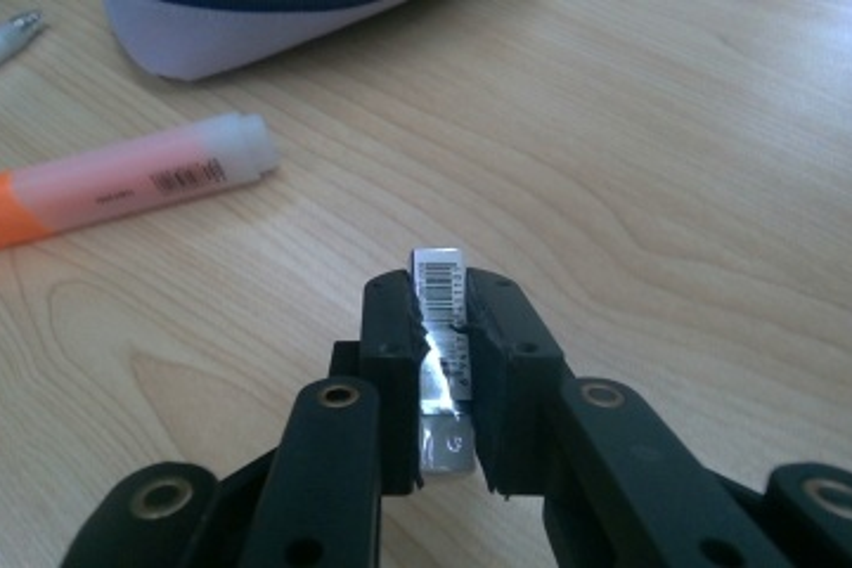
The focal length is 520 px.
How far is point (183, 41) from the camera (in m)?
0.19
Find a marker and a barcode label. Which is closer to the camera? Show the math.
Marker: at (81, 183), depth ≈ 16.4 cm
Barcode label: at (439, 306), depth ≈ 9.6 cm
Depths: 9.6 < 16.4
Closer to the camera: barcode label
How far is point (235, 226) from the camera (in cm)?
17.5
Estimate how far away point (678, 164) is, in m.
0.17
